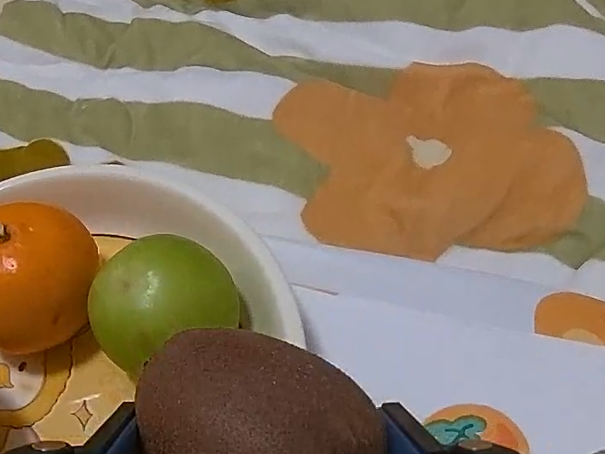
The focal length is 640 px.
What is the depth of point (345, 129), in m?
0.557
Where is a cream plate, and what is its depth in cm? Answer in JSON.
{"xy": [59, 393], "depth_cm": 23.8}
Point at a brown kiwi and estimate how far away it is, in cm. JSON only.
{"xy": [263, 442], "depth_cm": 11.5}
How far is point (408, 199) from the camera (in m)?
0.506
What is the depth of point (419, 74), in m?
0.587
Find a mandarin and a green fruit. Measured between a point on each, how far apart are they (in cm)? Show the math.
Mandarin: at (22, 273), depth ≈ 22.0 cm
Green fruit: at (163, 284), depth ≈ 20.9 cm
Offset in the image plane ≈ 5.5 cm
Depth offset = 22.0 − 20.9 = 1.1 cm
Distance = √(offset in the image plane² + depth offset²) = √(5.5² + 1.1²) = 5.6 cm
